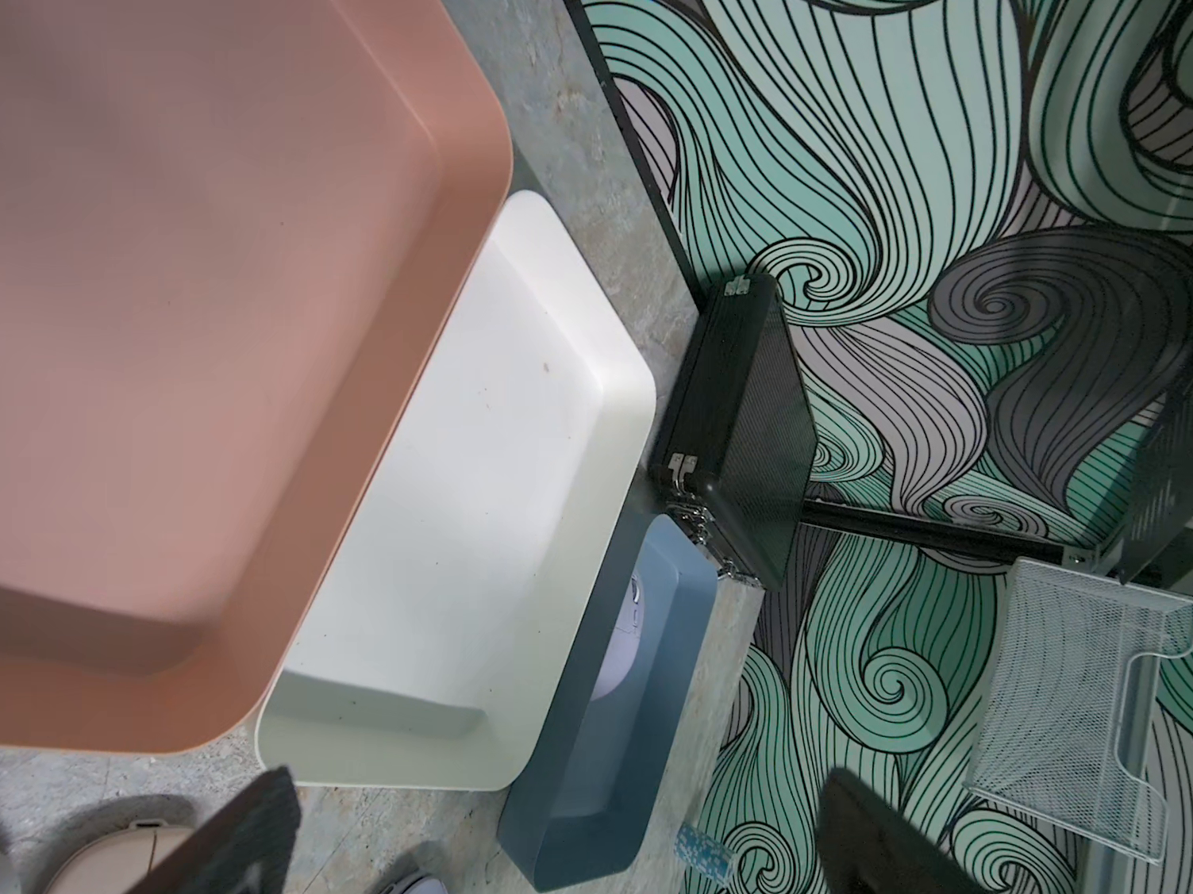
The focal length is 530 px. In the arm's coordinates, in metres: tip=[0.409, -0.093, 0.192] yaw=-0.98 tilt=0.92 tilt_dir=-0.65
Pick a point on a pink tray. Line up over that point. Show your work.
Pink tray: at (148, 216)
Where the gripper would land: (193, 563)
Gap right in the picture ≈ 0.000 m
Gap up in the picture ≈ 0.115 m
Picture right, in the arm's axes = (cos(yaw), sin(yaw)) = (cos(-0.98), sin(-0.98)) = (0.557, -0.830)
Picture up, in the arm's axes = (-sin(yaw), cos(yaw)) = (0.830, 0.557)
Move = gap right × picture right + gap up × picture up = 0.000 × (0.557, -0.830) + 0.115 × (0.830, 0.557) = (0.095, 0.064) m
Target = tip + move = (0.409, -0.093) + (0.095, 0.064) = (0.504, -0.029) m
Distance to move = √(0.095² + 0.064²) = 0.115 m
Already lined up (within 0.02 m)? 0.115 ≥ 0.02, so no
